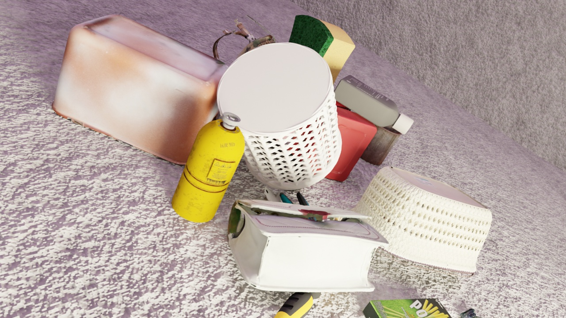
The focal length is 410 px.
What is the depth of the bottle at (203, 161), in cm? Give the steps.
Edges: (232, 113), (189, 221)
Actual size ≈ 16.7 cm
Size in the image = √((232 − 189)² + (221 − 113)²) = 116 px
Distance = focal length × actual size / size in the image = 410 × 16.7 / 116 = 59.0 cm
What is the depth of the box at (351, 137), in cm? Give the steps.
Edges: (353, 111), (342, 181)
Actual size ≈ 15.5 cm
Size in the image = √((353 − 342)² + (181 − 111)²) = 71 px
Distance = focal length × actual size / size in the image = 410 × 15.5 / 71 = 89.5 cm
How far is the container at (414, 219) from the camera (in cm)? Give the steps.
Edges: (360, 199), (485, 241)
Actual size ≈ 24.6 cm
Size in the image = √((485 − 360)² + (241 − 199)²) = 132 px
Distance = focal length × actual size / size in the image = 410 × 24.6 / 132 = 76.4 cm
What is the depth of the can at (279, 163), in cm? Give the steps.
Edges: (250, 136), (295, 190)
Actual size ≈ 13.9 cm
Size in the image = √((295 − 250)² + (190 − 136)²) = 70 px
Distance = focal length × actual size / size in the image = 410 × 13.9 / 70 = 81.4 cm
